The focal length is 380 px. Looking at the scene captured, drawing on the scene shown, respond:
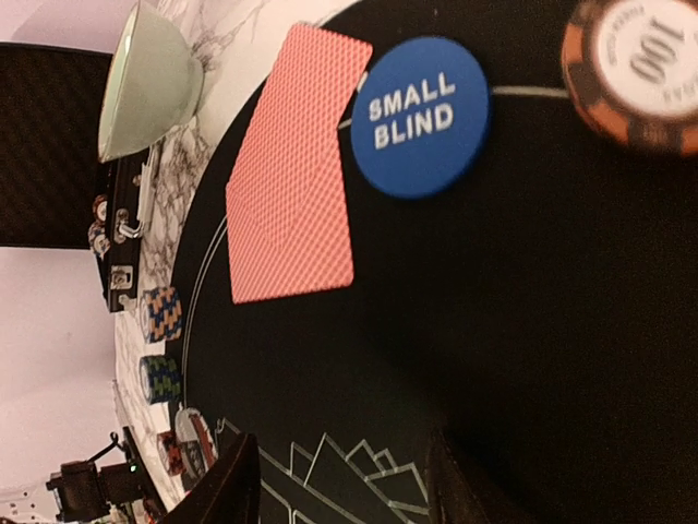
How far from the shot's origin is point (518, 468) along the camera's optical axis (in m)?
0.078

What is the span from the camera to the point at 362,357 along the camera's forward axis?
12.0cm

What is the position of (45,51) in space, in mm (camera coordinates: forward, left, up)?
(358, 414, 291)

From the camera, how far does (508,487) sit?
80 millimetres

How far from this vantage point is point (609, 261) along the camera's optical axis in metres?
0.066

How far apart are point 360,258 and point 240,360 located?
0.330ft

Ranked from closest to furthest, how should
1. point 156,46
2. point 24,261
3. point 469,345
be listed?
point 469,345 < point 156,46 < point 24,261

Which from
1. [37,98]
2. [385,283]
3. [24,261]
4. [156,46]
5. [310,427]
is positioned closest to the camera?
[385,283]

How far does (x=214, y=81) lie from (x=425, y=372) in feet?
0.729

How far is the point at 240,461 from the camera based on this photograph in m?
0.077

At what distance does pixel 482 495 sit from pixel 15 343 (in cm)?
71.8

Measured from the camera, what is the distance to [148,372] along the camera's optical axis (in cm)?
25.0

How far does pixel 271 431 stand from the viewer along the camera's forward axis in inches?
6.44

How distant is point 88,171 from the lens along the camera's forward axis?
18.26 inches

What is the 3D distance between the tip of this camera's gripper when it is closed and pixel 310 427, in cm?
5.2

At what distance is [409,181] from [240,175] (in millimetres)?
107

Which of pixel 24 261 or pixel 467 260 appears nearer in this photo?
pixel 467 260

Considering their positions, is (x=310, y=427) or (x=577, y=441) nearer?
(x=577, y=441)

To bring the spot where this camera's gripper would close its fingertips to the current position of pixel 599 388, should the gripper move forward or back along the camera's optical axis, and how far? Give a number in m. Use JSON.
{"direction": "back", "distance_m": 0.028}

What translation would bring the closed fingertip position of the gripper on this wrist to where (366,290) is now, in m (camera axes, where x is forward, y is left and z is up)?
(0.025, -0.007, 0.042)

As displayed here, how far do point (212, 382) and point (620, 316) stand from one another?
0.214m

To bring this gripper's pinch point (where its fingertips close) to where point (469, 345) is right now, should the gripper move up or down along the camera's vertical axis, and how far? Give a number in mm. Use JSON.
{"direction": "up", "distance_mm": 30}

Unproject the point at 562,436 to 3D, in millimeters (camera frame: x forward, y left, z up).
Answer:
(71, -52, -41)

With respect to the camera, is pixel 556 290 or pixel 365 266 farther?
pixel 365 266

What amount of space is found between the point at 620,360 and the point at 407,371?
6.0 cm

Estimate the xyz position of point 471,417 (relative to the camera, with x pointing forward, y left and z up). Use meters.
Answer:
(0.090, -0.035, -0.042)

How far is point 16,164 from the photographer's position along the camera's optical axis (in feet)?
1.289
